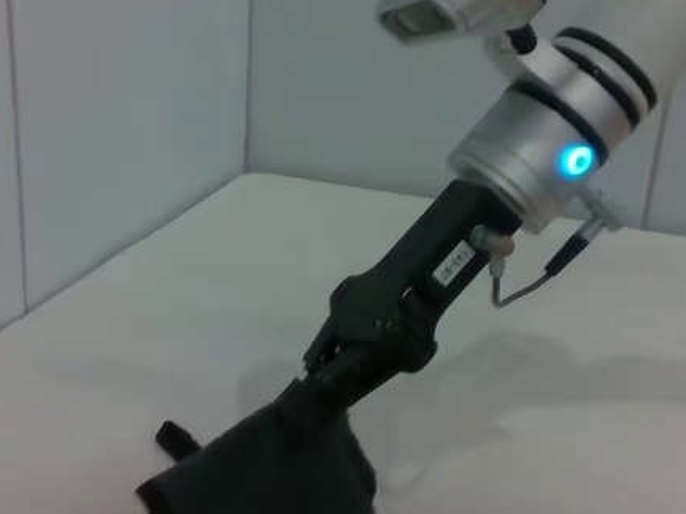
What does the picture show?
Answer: A silver and black robot arm with a gripper holds a dark piece of fabric above a white surface.
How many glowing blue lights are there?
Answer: Just one.
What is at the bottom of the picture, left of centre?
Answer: It is a dark piece of fabric.
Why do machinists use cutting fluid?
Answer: It cools and lubricates the tool and workpiece during cutting.
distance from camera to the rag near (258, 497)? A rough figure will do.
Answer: 44 centimetres
